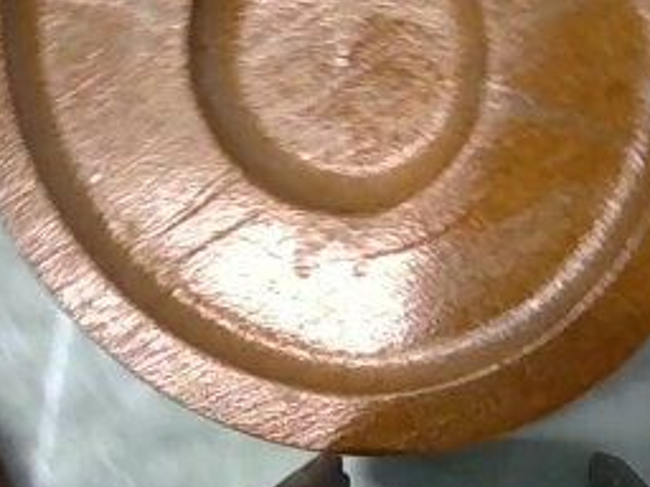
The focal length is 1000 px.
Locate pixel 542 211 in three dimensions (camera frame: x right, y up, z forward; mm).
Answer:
(29, 4, 131)

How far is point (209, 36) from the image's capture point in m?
0.143

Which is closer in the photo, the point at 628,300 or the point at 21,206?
the point at 628,300

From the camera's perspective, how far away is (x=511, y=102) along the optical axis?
13.1 cm

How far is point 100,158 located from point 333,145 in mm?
33

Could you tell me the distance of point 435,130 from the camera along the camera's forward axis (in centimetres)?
13.6

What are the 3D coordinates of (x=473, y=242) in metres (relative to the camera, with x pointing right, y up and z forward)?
(0.020, 0.000, 0.135)

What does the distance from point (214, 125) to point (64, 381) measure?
5.5cm

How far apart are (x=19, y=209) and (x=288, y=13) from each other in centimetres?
4.7

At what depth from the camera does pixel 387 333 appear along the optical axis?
140 mm

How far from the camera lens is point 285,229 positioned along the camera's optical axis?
0.143 metres

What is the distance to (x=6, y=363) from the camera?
0.174 m

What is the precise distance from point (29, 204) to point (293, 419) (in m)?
0.048

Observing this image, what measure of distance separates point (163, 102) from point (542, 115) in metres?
0.052

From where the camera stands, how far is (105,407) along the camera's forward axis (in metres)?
0.170

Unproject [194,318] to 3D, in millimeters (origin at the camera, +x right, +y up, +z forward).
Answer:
(-18, -11, 148)

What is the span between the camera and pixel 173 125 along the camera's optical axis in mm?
145

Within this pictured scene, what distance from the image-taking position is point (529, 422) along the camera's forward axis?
0.134 meters

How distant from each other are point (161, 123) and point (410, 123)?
3.4 centimetres
